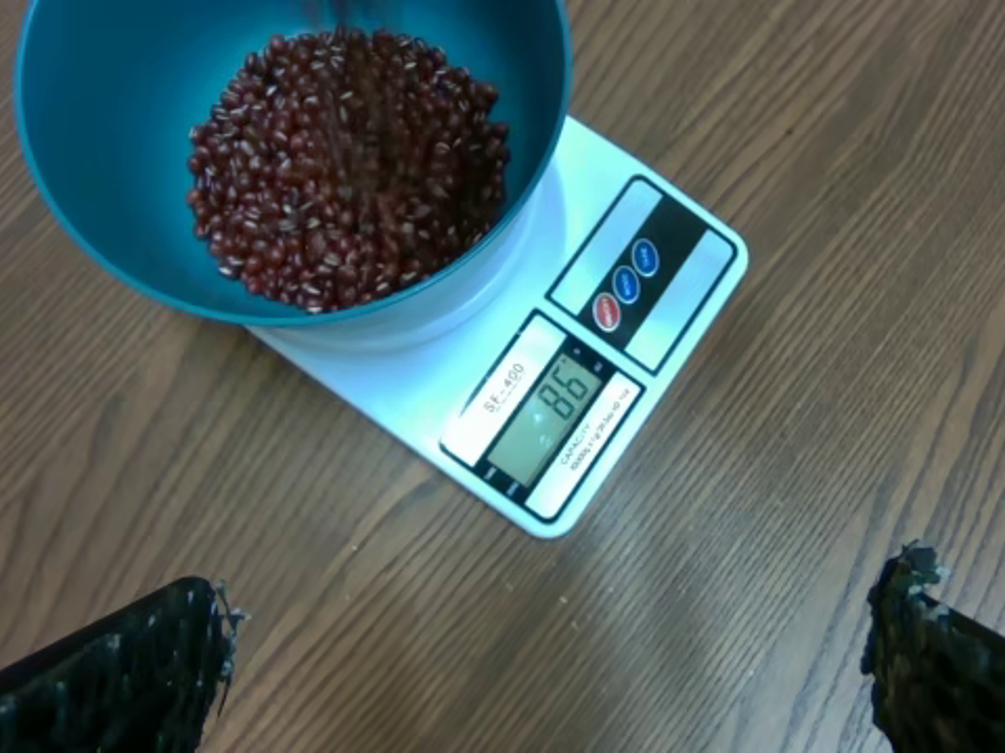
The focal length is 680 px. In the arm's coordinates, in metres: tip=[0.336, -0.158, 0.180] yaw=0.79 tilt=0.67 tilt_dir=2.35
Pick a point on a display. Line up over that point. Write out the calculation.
Display: at (564, 390)
Going straight down, the gripper lands at: (550, 556)
Error right in the picture ~ 0.005 m
Error up in the picture ~ 0.065 m
Picture right, in the arm's axes = (cos(yaw), sin(yaw)) = (cos(0.79), sin(0.79)) = (0.704, 0.710)
Picture up, in the arm's axes = (-sin(yaw), cos(yaw)) = (-0.710, 0.704)
Move = error right * picture right + error up * picture up = 0.005 * (0.704, 0.710) + 0.065 * (-0.710, 0.704) = (-0.043, 0.049) m
Target = tip + move = (0.336, -0.158) + (-0.043, 0.049) = (0.293, -0.109) m
Distance to move = sqrt((-0.043)**2 + 0.049**2) = 0.065 m
Already lined up (within 0.02 m)? 0.065 >= 0.02, so no
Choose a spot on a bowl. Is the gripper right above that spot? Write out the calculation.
Bowl: at (126, 61)
Going straight down, the gripper lands at: (550, 556)
Error right in the picture ~ -0.148 m
Error up in the picture ~ 0.168 m
Picture right, in the arm's axes = (cos(yaw), sin(yaw)) = (cos(0.79), sin(0.79)) = (0.704, 0.710)
Picture up, in the arm's axes = (-sin(yaw), cos(yaw)) = (-0.710, 0.704)
Move = error right * picture right + error up * picture up = -0.148 * (0.704, 0.710) + 0.168 * (-0.710, 0.704) = (-0.223, 0.013) m
Target = tip + move = (0.336, -0.158) + (-0.223, 0.013) = (0.113, -0.145) m
Distance to move = sqrt((-0.223)**2 + 0.013**2) = 0.223 m
Lined up (within 0.02 m)? 0.223 >= 0.02, so no
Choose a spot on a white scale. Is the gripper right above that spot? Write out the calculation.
White scale: at (514, 369)
Going straight down, the gripper lands at: (550, 556)
Error right in the picture ~ -0.015 m
Error up in the picture ~ 0.072 m
Picture right, in the arm's axes = (cos(yaw), sin(yaw)) = (cos(0.79), sin(0.79)) = (0.704, 0.710)
Picture up, in the arm's axes = (-sin(yaw), cos(yaw)) = (-0.710, 0.704)
Move = error right * picture right + error up * picture up = -0.015 * (0.704, 0.710) + 0.072 * (-0.710, 0.704) = (-0.062, 0.040) m
Target = tip + move = (0.336, -0.158) + (-0.062, 0.040) = (0.274, -0.118) m
Distance to move = sqrt((-0.062)**2 + 0.040**2) = 0.074 m
Lined up (within 0.02 m)? 0.074 >= 0.02, so no
